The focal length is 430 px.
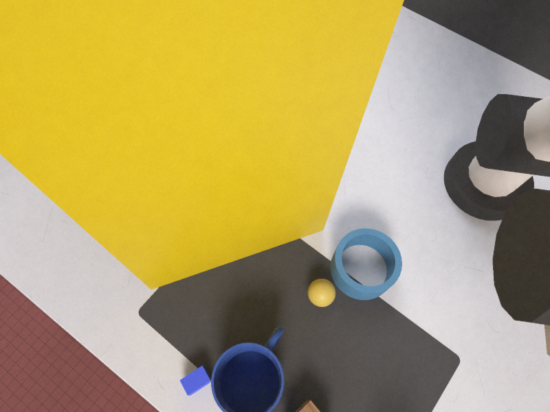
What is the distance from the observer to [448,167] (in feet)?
2.30

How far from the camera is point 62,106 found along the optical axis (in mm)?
258

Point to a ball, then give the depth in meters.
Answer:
(322, 292), 0.599 meters

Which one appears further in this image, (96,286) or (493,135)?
(96,286)

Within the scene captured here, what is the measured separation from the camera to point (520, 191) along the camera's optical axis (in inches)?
26.52

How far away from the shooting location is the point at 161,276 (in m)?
0.60

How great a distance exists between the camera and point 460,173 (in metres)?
0.68

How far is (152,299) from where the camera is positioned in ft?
2.07

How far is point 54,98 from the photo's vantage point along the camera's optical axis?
0.25 meters

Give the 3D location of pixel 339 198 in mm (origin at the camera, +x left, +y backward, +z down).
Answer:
(-105, -702, -13)

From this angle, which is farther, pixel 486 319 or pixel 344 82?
pixel 486 319

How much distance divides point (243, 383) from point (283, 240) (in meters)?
0.21

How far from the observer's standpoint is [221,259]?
0.63 metres

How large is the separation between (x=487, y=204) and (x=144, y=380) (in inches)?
22.23

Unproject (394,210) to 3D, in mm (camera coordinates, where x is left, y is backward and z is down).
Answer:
(-192, -695, 7)

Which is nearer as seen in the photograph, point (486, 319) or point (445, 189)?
point (486, 319)

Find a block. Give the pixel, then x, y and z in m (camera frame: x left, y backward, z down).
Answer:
[196,380], at (0.103, -0.563, 0.229)

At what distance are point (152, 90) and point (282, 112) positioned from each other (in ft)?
0.37

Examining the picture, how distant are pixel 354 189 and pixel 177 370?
15.11 inches

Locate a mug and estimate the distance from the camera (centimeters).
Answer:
(249, 377), 58.7 centimeters
